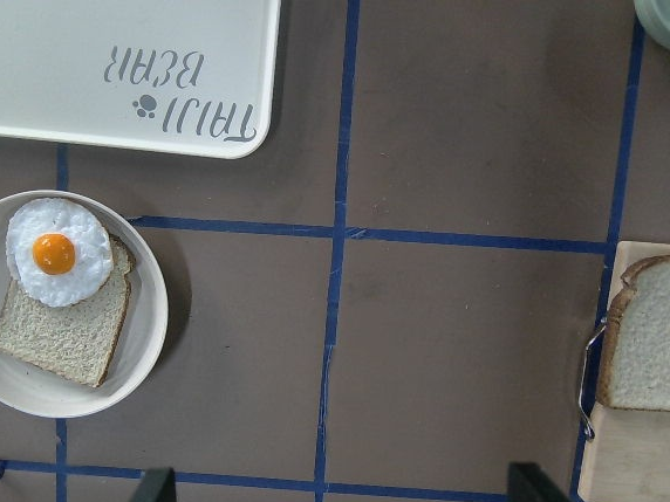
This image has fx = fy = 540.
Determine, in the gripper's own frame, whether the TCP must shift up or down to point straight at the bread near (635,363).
down
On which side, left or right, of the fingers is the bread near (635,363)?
right
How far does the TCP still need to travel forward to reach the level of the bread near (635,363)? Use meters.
0.298
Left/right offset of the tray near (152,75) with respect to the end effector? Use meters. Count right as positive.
-0.136
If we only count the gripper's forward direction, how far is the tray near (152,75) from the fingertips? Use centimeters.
32.5
